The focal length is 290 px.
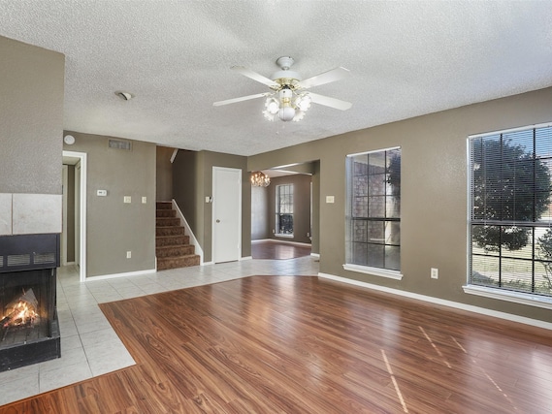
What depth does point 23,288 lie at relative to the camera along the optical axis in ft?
7.26

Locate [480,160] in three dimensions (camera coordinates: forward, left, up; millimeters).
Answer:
(3508, -2449, 557)

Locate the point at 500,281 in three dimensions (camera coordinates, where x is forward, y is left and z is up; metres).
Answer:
(3.37, -2.57, -0.86)

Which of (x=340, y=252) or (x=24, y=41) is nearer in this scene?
(x=24, y=41)

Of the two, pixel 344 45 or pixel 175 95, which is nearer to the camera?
pixel 344 45

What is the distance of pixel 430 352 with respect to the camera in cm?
250

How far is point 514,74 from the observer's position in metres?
2.71

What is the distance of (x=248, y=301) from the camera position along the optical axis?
153 inches

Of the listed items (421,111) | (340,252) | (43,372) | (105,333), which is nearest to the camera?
(43,372)

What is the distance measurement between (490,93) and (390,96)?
3.43 ft

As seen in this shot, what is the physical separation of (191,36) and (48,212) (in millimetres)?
1764

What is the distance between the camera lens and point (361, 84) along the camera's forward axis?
2914 millimetres

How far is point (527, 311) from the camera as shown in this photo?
3118mm

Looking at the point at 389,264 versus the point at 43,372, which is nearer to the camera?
the point at 43,372

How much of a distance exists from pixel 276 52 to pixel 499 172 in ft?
9.49

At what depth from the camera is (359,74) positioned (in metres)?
2.68

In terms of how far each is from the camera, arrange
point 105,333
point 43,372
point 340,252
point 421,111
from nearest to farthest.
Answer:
point 43,372 < point 105,333 < point 421,111 < point 340,252

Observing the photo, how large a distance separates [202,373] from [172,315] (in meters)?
1.32

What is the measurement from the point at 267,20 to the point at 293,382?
250cm

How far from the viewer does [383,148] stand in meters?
4.35

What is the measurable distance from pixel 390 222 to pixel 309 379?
2920mm

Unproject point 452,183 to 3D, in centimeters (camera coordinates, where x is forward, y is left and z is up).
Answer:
(366, -221, 29)

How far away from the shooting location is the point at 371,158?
4612mm
